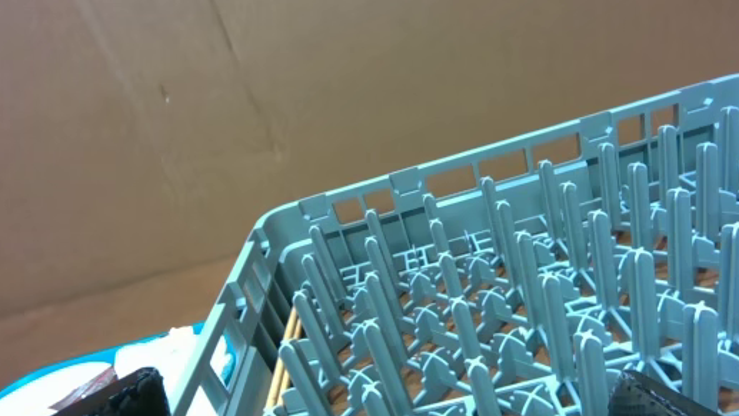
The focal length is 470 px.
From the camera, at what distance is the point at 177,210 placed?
25.08 inches

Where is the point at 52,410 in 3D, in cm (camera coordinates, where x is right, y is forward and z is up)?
(-28.2, 41.3, -18.1)

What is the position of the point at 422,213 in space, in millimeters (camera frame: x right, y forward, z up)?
(54, 470, -6)

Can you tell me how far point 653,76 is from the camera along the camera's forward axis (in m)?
0.56

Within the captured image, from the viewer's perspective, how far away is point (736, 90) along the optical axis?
1.343 feet

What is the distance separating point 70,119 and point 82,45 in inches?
3.70

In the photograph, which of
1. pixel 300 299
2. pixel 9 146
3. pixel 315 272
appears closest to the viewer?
pixel 300 299

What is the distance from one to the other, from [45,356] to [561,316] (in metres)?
0.60

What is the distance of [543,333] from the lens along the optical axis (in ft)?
1.07

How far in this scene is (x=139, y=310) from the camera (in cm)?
59.6

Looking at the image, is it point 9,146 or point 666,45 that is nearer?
point 666,45

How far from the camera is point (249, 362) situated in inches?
13.33

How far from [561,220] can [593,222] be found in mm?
126

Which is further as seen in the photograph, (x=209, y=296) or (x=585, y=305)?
(x=209, y=296)

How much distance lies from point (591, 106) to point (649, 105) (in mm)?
163

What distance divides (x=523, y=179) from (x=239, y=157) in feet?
1.18

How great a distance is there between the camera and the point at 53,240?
0.66 meters

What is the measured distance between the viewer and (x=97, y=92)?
1.894 feet

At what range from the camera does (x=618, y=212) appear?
0.41m

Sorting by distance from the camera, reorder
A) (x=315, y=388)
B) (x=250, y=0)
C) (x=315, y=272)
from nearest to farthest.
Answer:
(x=315, y=388)
(x=315, y=272)
(x=250, y=0)

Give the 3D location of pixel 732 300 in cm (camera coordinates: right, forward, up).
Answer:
(22.1, 27.0, -5.7)

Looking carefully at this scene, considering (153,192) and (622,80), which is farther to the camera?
(153,192)

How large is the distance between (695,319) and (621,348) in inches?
3.98
